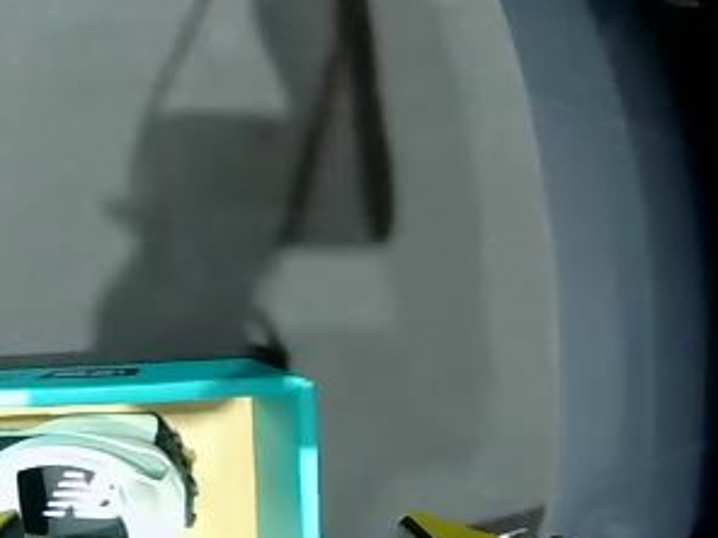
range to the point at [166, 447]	30.5 cm
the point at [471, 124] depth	44.8 cm
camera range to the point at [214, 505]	32.7 cm
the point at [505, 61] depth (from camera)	47.6 cm
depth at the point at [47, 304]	30.7 cm
